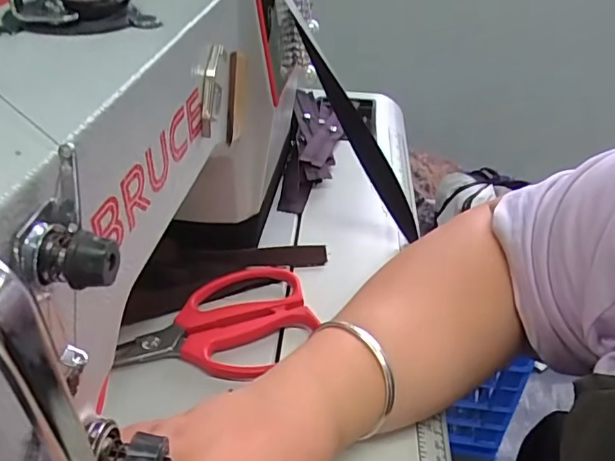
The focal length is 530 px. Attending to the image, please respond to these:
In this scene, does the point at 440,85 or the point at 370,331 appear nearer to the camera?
the point at 370,331

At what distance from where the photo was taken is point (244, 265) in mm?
427

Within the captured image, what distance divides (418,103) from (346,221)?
1.598ft

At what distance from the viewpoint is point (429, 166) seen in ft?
3.792

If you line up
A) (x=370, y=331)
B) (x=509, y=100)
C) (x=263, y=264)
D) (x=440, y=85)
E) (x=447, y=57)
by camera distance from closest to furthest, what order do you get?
(x=370, y=331) → (x=263, y=264) → (x=447, y=57) → (x=440, y=85) → (x=509, y=100)

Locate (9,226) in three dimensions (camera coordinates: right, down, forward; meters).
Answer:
(-0.072, -0.001, 0.130)

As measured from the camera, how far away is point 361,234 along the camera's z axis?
1.570 feet

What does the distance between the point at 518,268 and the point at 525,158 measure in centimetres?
102.7

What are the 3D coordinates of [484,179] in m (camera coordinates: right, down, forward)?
(0.328, -0.094, 0.989)

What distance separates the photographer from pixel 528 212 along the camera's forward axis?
347 millimetres

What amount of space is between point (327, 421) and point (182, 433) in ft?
0.239

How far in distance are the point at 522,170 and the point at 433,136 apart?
368mm

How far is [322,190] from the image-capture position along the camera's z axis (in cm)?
53.0

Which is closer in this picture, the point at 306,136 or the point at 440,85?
the point at 306,136

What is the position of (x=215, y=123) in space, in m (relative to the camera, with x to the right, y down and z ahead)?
(-0.048, -0.056, 0.280)

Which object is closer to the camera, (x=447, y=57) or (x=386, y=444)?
(x=386, y=444)

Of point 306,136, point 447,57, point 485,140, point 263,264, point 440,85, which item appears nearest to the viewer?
point 263,264

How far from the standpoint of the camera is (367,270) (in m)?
0.453

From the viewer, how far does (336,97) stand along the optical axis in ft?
1.255

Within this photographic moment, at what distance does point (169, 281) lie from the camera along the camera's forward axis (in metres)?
0.406

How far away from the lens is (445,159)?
1.183m

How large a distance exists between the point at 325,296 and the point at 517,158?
0.975 metres

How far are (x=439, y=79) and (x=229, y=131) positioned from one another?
645mm
